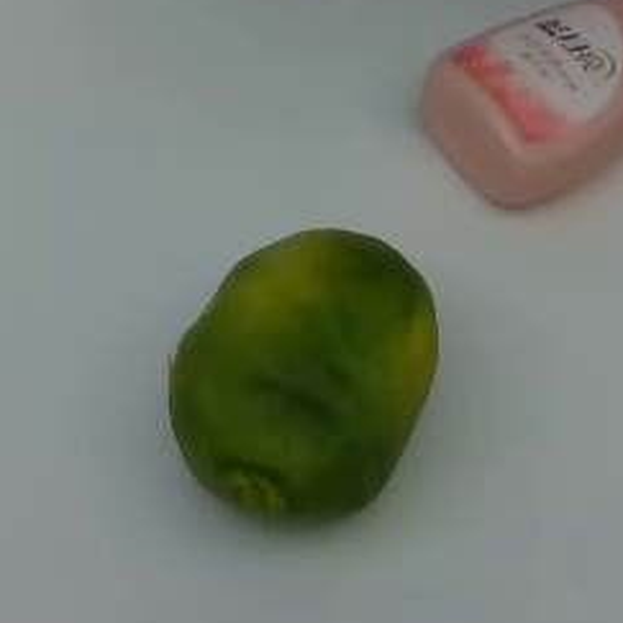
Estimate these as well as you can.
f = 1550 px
The green fruit appears at a camera distance of 14.1 in.
Side to side, the width of the green fruit is about 2.2 in.
